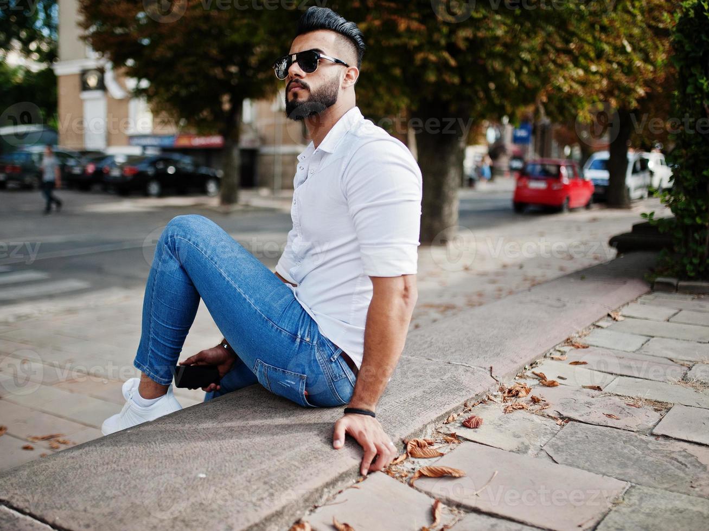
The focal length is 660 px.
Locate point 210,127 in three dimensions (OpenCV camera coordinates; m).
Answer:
(-4.67, -4.49, 21.29)

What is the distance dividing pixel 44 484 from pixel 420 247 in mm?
11182

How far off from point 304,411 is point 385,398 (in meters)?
0.39

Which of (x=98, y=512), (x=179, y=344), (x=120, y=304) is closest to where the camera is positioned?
(x=98, y=512)

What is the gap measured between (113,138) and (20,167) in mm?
13688

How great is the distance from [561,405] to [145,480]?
1.83m

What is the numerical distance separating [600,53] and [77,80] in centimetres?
3608

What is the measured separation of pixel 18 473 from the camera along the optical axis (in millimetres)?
2111

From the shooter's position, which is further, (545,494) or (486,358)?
(486,358)

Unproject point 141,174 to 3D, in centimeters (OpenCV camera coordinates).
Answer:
(-809, -345, 2491)

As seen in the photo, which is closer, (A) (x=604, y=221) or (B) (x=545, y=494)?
(B) (x=545, y=494)

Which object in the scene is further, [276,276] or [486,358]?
[486,358]

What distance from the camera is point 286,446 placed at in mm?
2273

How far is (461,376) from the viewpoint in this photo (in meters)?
3.11

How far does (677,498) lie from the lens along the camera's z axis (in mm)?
2117

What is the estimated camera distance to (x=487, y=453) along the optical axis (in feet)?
8.00

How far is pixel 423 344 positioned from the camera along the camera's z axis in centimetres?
373

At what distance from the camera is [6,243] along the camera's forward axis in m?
12.9

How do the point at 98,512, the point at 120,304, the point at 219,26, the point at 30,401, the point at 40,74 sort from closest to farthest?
the point at 98,512 → the point at 30,401 → the point at 120,304 → the point at 219,26 → the point at 40,74

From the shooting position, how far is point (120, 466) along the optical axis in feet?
6.97

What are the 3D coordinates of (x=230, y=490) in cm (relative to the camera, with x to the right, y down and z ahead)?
(-37, 67, 197)

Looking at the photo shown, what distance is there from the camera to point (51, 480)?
2041 millimetres

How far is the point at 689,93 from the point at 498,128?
137 feet
